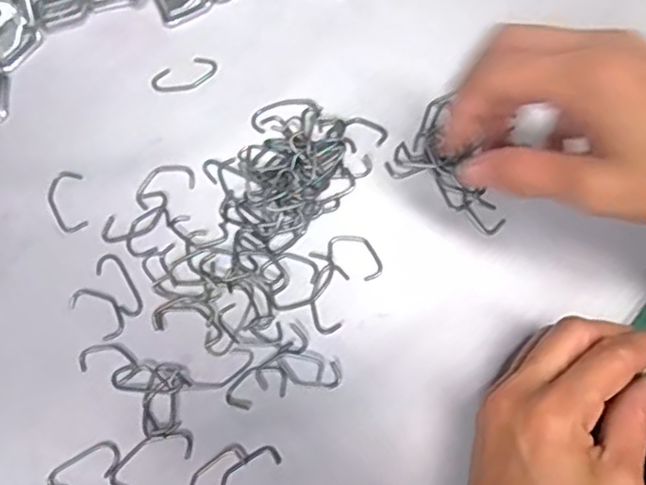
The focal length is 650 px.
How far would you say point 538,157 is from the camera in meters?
0.25

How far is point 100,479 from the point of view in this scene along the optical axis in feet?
1.02

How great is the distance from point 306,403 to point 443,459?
0.230 feet

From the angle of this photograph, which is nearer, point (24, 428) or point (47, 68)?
point (24, 428)

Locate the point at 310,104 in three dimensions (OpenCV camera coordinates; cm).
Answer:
(-0.7, -7.7, 35.8)

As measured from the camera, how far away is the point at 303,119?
357 mm

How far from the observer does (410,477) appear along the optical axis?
11.87 inches

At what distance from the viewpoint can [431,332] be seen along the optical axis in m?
0.32

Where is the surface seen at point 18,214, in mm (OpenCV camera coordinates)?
(-165, -15, 350)

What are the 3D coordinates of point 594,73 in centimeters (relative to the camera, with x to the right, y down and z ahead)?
(9.7, -6.0, 22.9)

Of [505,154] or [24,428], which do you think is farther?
[24,428]

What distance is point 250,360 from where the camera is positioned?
325mm

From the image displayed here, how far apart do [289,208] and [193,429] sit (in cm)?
12.2

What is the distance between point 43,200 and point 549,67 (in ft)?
0.87

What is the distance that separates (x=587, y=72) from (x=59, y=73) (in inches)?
11.27

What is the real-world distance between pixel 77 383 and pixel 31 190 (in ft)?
0.36

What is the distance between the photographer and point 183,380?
32.3cm

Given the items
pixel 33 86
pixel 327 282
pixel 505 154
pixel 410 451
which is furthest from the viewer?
pixel 33 86

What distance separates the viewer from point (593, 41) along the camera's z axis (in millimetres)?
242

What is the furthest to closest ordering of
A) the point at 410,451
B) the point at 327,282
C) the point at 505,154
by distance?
the point at 327,282 → the point at 410,451 → the point at 505,154

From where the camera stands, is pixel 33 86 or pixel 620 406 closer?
pixel 620 406

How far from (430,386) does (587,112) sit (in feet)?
0.49

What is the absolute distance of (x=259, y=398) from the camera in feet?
1.05
